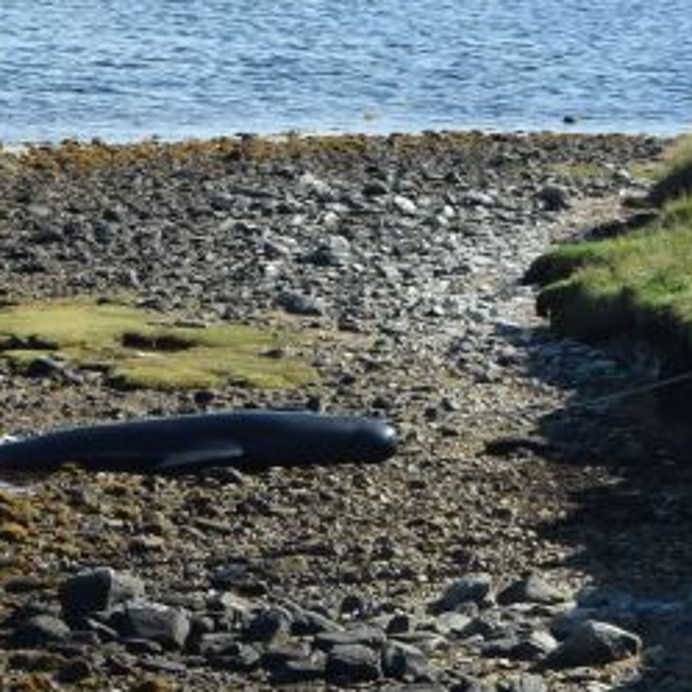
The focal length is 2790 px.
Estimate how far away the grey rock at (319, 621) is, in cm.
2168.8
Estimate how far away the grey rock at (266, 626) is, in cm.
2148.4
